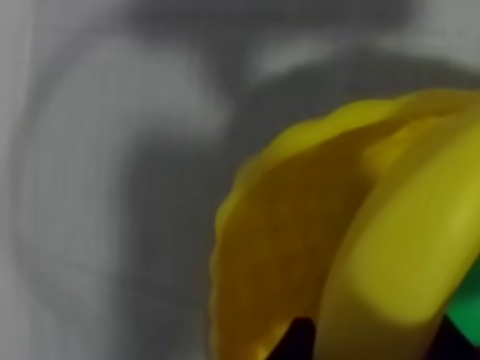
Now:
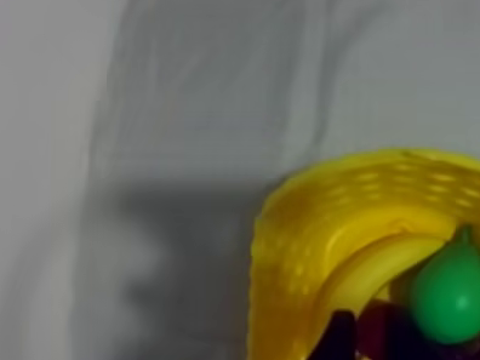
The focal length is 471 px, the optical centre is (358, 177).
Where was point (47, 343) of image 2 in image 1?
out of view
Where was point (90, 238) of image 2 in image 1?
[19, 160]
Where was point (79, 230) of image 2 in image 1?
[7, 150]
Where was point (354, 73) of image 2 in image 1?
out of view
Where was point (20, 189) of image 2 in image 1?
out of view
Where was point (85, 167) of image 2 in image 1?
[10, 65]
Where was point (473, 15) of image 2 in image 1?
out of view
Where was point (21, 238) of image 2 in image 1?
out of view
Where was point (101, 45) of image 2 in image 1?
out of view
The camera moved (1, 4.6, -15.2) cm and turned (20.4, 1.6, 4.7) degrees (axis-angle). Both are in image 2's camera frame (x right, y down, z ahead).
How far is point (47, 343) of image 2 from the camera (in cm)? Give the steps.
Same point in image 1: out of view, so can't triangulate
Estimated depth ≈ 35.6 cm
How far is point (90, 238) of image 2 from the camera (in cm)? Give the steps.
Same point in image 1: (19, 160)
Lens distortion: too large to triangulate
Estimated depth ≈ 41.4 cm
